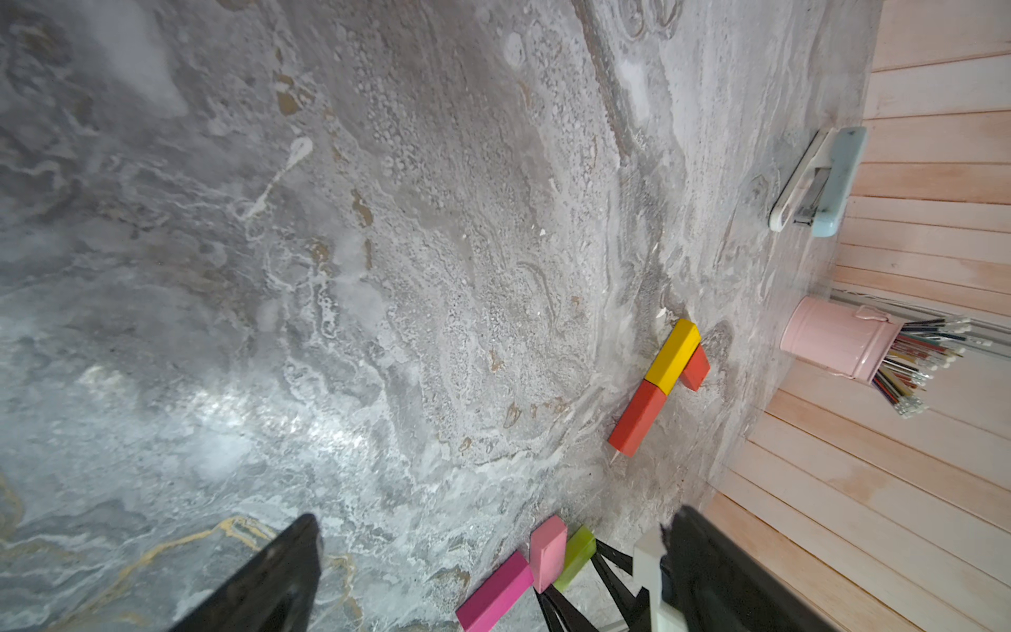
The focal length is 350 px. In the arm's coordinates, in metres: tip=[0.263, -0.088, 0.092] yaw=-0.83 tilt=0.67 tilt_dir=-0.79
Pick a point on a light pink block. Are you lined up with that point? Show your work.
Light pink block: at (549, 534)
Spot straight below the gripper: (382, 384)
Offset right in the picture: about 0.108 m
Offset up in the picture: about -0.174 m
Picture right, in the arm's axes = (cos(yaw), sin(yaw)) = (cos(-0.83), sin(-0.83)) = (0.675, -0.738)
Picture up, in the arm's axes = (-sin(yaw), cos(yaw)) = (0.738, 0.675)
Move = offset right * picture right + offset up * picture up = 0.108 * (0.675, -0.738) + (-0.174) * (0.738, 0.675) = (-0.056, -0.197) m
New position = tip + move = (0.263, -0.088) + (-0.056, -0.197) = (0.207, -0.285) m
Distance to move = sqrt((-0.056)^2 + (-0.197)^2) = 0.205 m
Lined up (within 0.02 m)? 0.205 >= 0.02, so no
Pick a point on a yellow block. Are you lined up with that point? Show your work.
Yellow block: at (682, 341)
Spot straight below the gripper: (382, 384)
Offset right in the picture: about 0.247 m
Offset up in the picture: about -0.055 m, after correcting for the viewing angle (in raw pixels, the point is above the landing spot)
Picture right, in the arm's axes = (cos(yaw), sin(yaw)) = (cos(-0.83), sin(-0.83)) = (0.675, -0.738)
Picture up, in the arm's axes = (-sin(yaw), cos(yaw)) = (0.738, 0.675)
Move = offset right * picture right + offset up * picture up = 0.247 * (0.675, -0.738) + (-0.055) * (0.738, 0.675) = (0.126, -0.219) m
New position = tip + move = (0.263, -0.088) + (0.126, -0.219) = (0.389, -0.307) m
Distance to move = sqrt(0.126^2 + (-0.219)^2) = 0.253 m
Lined up (within 0.02 m)? 0.253 >= 0.02, so no
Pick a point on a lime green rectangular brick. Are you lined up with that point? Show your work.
Lime green rectangular brick: at (581, 547)
Spot straight below the gripper: (382, 384)
Offset right in the picture: about 0.150 m
Offset up in the picture: about -0.225 m
Picture right, in the arm's axes = (cos(yaw), sin(yaw)) = (cos(-0.83), sin(-0.83)) = (0.675, -0.738)
Picture up, in the arm's axes = (-sin(yaw), cos(yaw)) = (0.738, 0.675)
Move = offset right * picture right + offset up * picture up = 0.150 * (0.675, -0.738) + (-0.225) * (0.738, 0.675) = (-0.065, -0.263) m
New position = tip + move = (0.263, -0.088) + (-0.065, -0.263) = (0.198, -0.351) m
Distance to move = sqrt((-0.065)^2 + (-0.263)^2) = 0.271 m
Lined up (within 0.02 m)? 0.271 >= 0.02, so no
